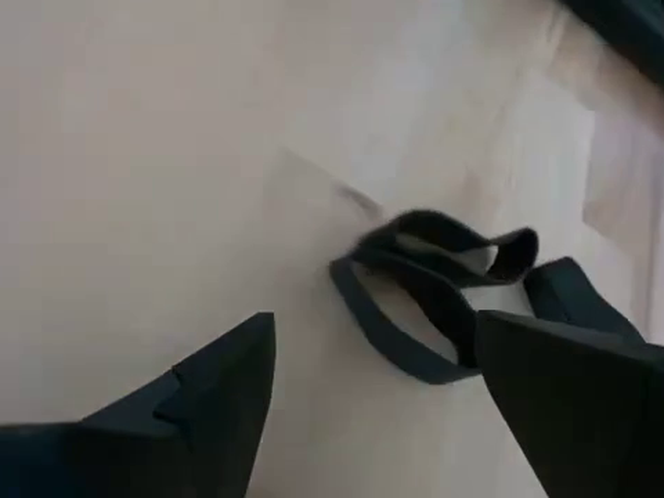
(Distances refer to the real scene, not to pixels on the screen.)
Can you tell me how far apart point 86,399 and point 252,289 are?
0.153 feet

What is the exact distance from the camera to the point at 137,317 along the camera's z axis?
10.9 centimetres

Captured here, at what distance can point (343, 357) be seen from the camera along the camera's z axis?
128 millimetres

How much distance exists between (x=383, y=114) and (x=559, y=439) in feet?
0.39

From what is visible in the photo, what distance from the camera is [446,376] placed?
0.14 m

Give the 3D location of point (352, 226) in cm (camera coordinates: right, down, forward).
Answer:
(0.6, -0.7, 14.2)

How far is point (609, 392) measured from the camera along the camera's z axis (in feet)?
0.21

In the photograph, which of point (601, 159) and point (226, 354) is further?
point (601, 159)

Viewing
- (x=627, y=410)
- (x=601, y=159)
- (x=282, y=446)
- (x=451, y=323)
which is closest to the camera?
(x=627, y=410)

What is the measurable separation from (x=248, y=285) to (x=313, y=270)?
0.79 inches

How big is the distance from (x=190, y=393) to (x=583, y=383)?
0.196ft

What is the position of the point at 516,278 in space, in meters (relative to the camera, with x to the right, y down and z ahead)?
(0.060, 0.010, 0.146)

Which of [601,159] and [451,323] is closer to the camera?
[451,323]

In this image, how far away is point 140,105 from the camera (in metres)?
0.12

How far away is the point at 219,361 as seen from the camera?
74 millimetres

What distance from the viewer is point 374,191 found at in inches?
5.89

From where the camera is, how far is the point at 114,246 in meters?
0.11
